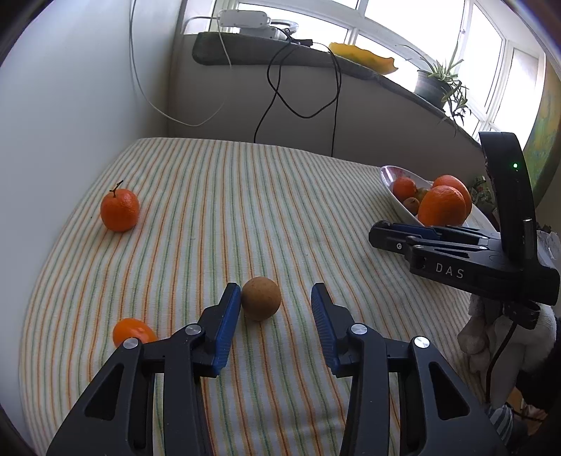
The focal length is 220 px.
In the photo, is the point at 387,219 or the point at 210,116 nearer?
the point at 387,219

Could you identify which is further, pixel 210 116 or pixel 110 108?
pixel 210 116

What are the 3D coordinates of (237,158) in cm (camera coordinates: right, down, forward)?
(-5.1, -9.7, 26.5)

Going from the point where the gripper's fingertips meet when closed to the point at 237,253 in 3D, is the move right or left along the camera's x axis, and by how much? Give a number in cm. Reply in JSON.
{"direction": "left", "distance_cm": 2.9}

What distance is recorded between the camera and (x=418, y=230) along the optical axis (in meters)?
0.175

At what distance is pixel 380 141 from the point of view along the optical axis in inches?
20.60

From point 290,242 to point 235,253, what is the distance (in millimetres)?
49

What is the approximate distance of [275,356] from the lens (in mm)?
112

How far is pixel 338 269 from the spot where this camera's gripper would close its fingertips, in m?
0.067

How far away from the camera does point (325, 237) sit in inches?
7.71

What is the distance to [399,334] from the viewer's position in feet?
0.434

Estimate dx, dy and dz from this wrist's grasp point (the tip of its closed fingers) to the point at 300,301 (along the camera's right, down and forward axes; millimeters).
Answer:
(17, 12, 13)

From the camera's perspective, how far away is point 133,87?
210mm

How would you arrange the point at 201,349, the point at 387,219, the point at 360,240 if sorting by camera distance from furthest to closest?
the point at 387,219, the point at 360,240, the point at 201,349

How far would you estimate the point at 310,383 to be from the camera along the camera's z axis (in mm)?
102

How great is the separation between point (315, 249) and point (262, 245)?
47mm

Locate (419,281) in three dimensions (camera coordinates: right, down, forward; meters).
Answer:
(0.143, 0.048, 0.178)

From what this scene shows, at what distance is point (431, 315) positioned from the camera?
0.487ft

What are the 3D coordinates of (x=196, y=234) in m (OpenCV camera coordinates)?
(-0.064, 0.001, 0.166)

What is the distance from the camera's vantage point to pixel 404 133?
50.7 centimetres

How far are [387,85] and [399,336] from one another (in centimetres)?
56.4

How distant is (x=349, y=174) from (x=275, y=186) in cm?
13.1

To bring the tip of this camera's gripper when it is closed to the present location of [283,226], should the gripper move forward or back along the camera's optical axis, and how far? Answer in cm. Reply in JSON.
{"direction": "forward", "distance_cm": 6.5}

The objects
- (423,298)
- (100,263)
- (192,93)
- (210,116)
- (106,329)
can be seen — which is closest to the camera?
(106,329)

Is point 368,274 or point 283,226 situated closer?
point 368,274

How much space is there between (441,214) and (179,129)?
0.529 meters

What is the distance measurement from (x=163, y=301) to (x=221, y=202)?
110 mm
